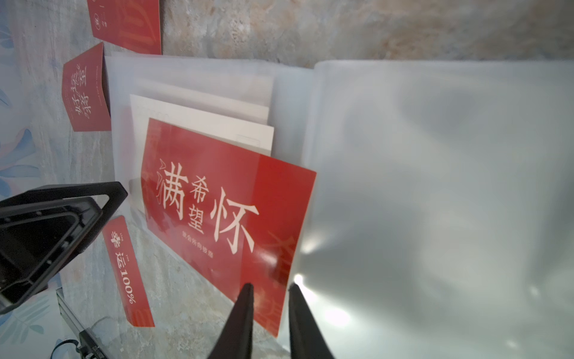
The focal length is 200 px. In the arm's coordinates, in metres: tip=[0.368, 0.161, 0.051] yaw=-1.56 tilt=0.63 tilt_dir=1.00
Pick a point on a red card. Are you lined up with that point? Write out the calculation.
Red card: at (226, 198)
Going straight down, the gripper lands at: (290, 276)
Gap right in the picture ≈ -0.043 m
Gap up in the picture ≈ 0.036 m
Picture right, in the arm's axes = (cos(yaw), sin(yaw)) = (cos(-1.56), sin(-1.56)) = (0.011, -1.000)
Picture up, in the arm's axes = (-sin(yaw), cos(yaw)) = (1.000, 0.011)
Move = gap right × picture right + gap up × picture up = -0.043 × (0.011, -1.000) + 0.036 × (1.000, 0.011) = (0.036, 0.043) m
Target = tip + move = (0.368, 0.161) + (0.036, 0.043) = (0.404, 0.204) m
Distance to move = √(0.036² + 0.043²) = 0.056 m
Lined up (within 0.02 m)? 0.056 ≥ 0.02, so no
